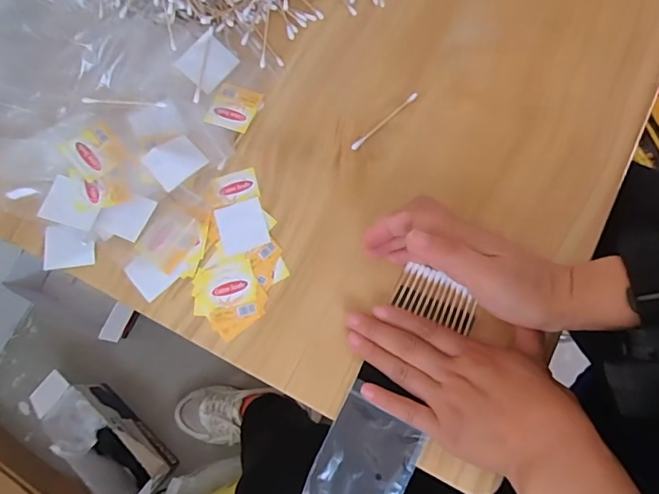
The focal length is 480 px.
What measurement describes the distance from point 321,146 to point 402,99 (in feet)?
0.26

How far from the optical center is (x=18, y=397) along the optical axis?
3.100ft

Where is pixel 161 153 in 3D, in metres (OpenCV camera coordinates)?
(-0.143, -0.079, 0.403)

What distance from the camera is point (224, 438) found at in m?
0.81

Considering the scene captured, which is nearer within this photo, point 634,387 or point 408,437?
point 634,387

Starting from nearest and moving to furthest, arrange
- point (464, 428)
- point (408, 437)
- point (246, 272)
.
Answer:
point (464, 428), point (408, 437), point (246, 272)

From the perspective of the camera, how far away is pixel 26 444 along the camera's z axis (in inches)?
36.30

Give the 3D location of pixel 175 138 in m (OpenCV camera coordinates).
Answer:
(-0.133, -0.093, 0.409)

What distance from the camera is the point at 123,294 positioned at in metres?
0.39

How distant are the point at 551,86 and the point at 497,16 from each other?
8.2 cm

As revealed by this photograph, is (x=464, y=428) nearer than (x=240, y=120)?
Yes

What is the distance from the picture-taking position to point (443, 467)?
0.33 metres

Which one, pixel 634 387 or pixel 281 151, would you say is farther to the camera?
pixel 281 151

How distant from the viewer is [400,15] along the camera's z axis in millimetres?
428

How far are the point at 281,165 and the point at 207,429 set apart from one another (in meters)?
0.58

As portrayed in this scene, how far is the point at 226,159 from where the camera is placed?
40.0 cm

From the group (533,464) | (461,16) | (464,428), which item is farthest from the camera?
(461,16)

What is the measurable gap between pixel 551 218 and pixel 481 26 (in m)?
0.18

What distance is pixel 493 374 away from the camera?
0.31 m

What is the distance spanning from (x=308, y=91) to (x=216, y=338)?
22.6 centimetres

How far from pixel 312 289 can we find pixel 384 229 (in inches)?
3.21

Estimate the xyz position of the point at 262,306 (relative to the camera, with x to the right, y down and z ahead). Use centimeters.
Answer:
(-5.3, 4.7, 37.4)

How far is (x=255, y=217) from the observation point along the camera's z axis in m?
0.40
